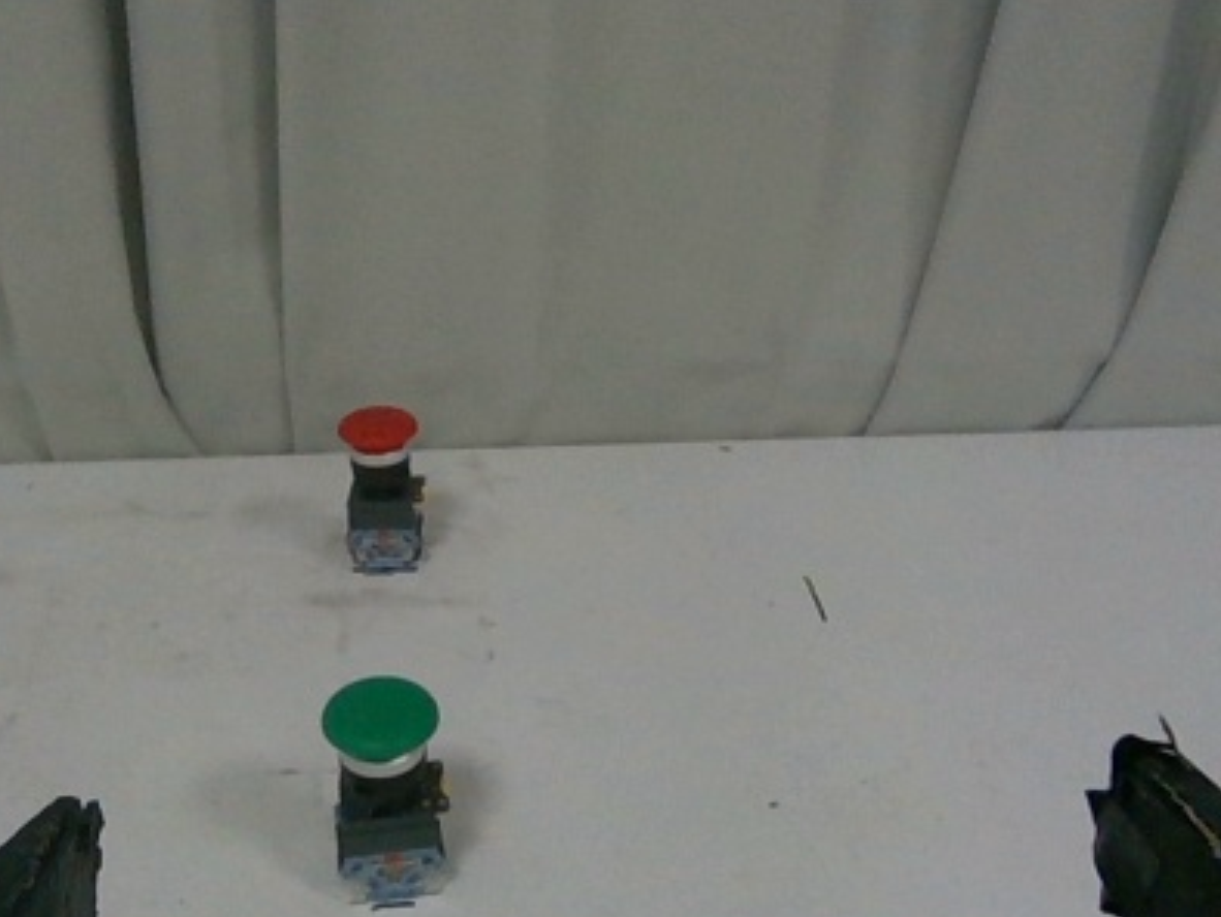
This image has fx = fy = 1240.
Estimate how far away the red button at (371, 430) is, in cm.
58.0
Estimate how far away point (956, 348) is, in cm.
66.8
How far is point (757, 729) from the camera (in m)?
0.500
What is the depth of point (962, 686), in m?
0.521
